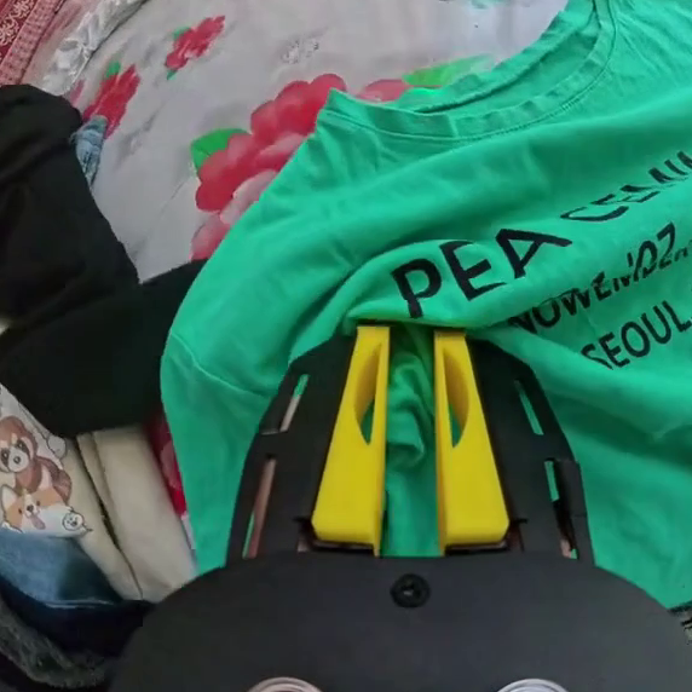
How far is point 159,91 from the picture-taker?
0.27 meters

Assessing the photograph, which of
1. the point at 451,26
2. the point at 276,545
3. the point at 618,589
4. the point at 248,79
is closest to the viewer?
the point at 618,589

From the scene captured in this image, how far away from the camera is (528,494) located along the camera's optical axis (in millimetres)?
62

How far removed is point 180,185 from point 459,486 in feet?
0.96

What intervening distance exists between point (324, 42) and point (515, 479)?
0.31 meters

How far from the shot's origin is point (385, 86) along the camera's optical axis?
0.19 metres

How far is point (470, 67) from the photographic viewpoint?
0.17m

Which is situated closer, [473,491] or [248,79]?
[473,491]

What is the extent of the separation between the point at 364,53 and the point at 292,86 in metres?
0.06

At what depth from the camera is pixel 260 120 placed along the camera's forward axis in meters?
0.22

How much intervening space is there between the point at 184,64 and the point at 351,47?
197 millimetres

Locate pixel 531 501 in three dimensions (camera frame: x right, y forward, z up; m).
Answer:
(0.038, 0.061, -0.034)

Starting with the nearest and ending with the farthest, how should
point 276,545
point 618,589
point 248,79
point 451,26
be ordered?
point 618,589, point 276,545, point 451,26, point 248,79

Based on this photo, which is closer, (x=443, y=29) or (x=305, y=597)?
(x=305, y=597)

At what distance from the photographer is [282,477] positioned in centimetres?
7.5

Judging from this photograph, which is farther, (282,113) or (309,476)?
(282,113)

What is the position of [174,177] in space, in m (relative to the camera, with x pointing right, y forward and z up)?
(-0.152, 0.253, 0.137)

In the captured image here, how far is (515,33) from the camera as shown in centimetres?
15.6

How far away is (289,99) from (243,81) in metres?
0.06

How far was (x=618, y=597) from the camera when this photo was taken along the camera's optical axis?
3.6 centimetres

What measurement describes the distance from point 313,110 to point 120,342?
206mm

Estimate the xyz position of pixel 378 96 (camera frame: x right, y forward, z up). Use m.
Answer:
(0.014, 0.192, 0.167)

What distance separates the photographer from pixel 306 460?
0.255 ft
